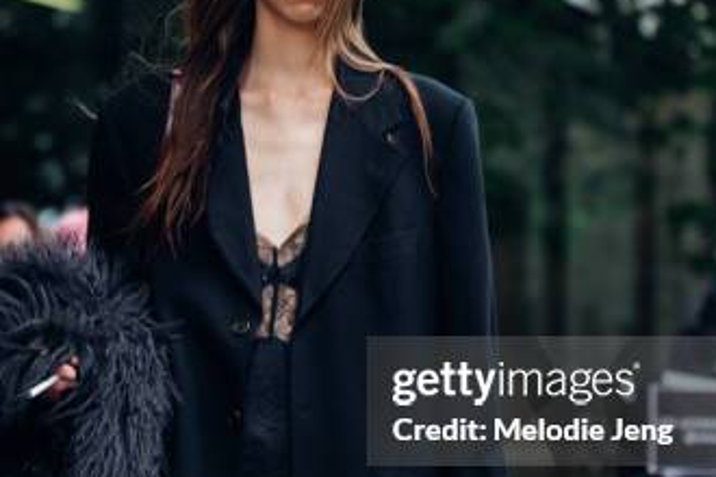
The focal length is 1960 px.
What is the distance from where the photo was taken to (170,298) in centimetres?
275

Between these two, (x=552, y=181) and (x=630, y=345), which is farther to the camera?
(x=552, y=181)

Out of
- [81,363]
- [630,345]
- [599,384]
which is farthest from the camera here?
[630,345]

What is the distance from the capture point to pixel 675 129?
1349 centimetres

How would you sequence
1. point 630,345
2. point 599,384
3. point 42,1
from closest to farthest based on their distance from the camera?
point 599,384, point 630,345, point 42,1

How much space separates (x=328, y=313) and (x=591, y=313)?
14.1 m

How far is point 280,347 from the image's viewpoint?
2693 millimetres

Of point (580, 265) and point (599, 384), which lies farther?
point (580, 265)

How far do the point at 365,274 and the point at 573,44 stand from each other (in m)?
10.4

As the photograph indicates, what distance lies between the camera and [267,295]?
2729mm

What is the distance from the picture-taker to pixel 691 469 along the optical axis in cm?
755

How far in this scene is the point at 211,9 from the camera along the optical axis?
116 inches

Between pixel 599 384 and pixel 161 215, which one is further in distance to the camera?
pixel 599 384

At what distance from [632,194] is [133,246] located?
1400 cm

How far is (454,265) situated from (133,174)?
0.49 m

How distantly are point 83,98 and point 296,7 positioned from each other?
8.15 meters

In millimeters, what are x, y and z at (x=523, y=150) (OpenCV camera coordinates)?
(1250, -663, 14912)

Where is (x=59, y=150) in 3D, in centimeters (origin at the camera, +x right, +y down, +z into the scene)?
(-159, -47, 1039)

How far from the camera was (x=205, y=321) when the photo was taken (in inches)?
106

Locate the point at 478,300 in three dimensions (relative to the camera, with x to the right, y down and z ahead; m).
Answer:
(0.17, 0.09, 2.72)

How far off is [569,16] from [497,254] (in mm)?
3122

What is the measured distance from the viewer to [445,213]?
2777 millimetres

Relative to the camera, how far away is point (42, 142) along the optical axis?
10.3 meters
